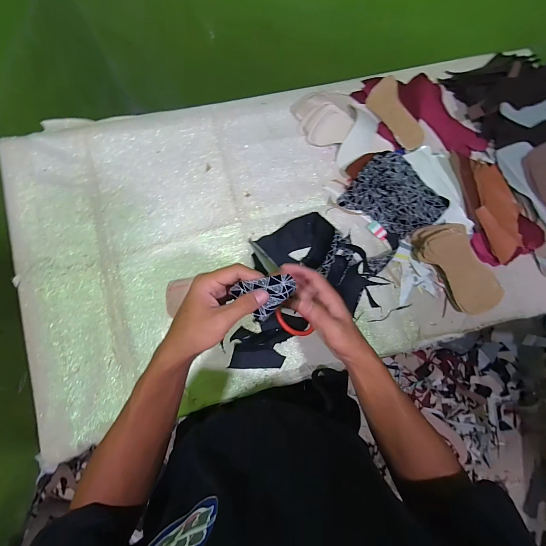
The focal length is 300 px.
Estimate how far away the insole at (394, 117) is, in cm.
65.8
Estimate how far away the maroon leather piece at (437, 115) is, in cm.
67.7
